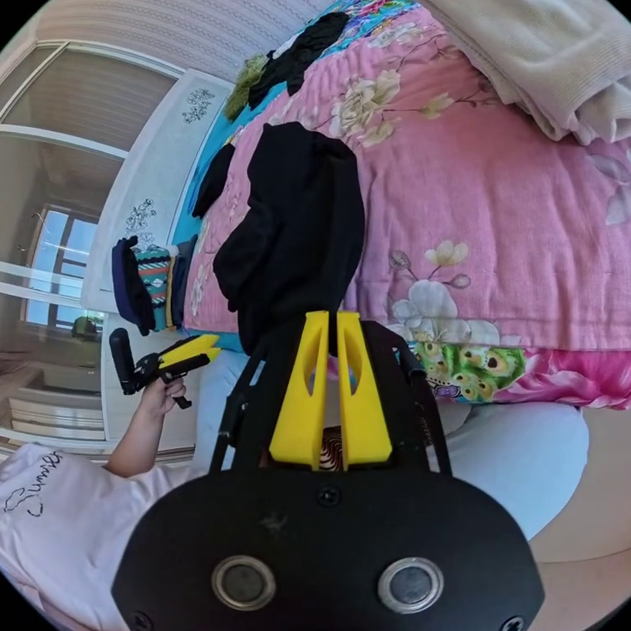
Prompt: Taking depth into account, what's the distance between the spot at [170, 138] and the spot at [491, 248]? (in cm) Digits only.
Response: 209.2

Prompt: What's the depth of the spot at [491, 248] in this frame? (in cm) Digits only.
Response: 19.6

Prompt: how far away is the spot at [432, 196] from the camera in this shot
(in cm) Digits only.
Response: 24.6

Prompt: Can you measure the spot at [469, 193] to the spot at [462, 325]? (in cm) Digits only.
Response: 15.5

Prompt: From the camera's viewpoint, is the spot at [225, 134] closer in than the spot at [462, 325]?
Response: No

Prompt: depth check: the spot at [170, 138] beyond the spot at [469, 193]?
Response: Yes

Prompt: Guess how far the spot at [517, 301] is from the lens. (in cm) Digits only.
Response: 17.8

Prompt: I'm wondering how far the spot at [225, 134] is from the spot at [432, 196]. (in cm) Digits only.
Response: 154.0

